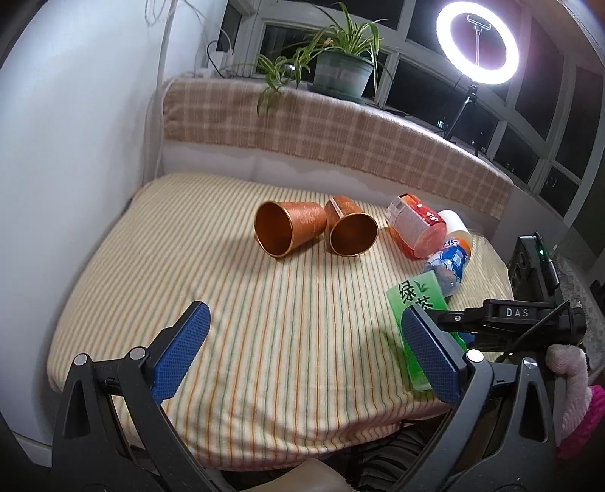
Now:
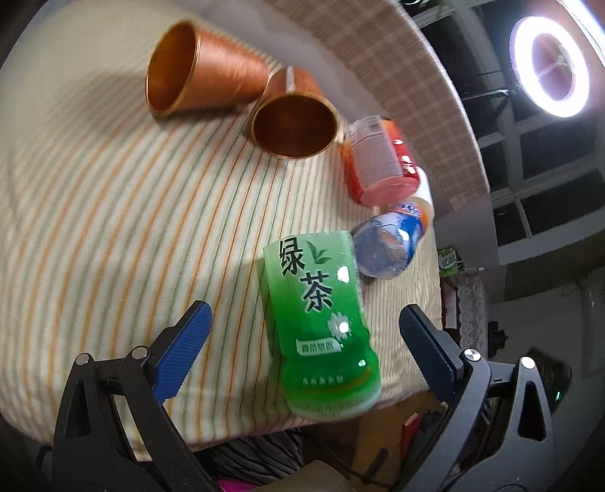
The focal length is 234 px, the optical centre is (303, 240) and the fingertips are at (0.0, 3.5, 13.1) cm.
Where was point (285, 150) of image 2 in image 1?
[355, 250]
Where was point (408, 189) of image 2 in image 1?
[441, 231]
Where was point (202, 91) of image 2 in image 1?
[299, 238]
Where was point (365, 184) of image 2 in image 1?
[411, 245]
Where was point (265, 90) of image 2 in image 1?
[327, 221]
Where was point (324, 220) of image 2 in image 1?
[397, 279]
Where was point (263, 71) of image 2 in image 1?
[321, 210]
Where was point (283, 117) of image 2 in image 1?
[344, 232]
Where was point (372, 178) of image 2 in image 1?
[413, 238]
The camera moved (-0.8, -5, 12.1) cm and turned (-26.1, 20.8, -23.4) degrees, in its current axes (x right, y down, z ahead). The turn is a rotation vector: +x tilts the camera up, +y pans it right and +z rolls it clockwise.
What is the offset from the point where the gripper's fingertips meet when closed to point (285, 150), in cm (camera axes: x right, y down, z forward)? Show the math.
In image 1: (355, 250)
Lens distortion: small
With the camera's turn undone = (355, 250) rotated by (26.1, -20.8, 23.4) degrees = (285, 144)
Parallax in y = 144 − 150 = -6 px, too small to triangulate
Estimated depth ≈ 20.8 cm
Right of the camera ≈ -1.7 cm
Down from the camera ≈ -8.4 cm
From the fingertips = (right, down, depth) − fingertips = (-1.7, -8.4, 20.8) − (0.0, 3.5, 13.1) = (-1.7, -11.9, 7.7) cm
Between the fingers? no
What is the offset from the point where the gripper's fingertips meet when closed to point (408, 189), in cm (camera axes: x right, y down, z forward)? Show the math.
In image 1: (441, 231)
Lens distortion: too large to triangulate
Estimated depth ≈ 26.3 cm
Right of the camera ≈ 13.0 cm
Down from the camera ≈ -6.2 cm
From the fingertips = (right, down, depth) − fingertips = (13.0, -6.2, 26.3) − (0.0, 3.5, 13.1) = (13.0, -9.7, 13.2) cm
Between the fingers? no
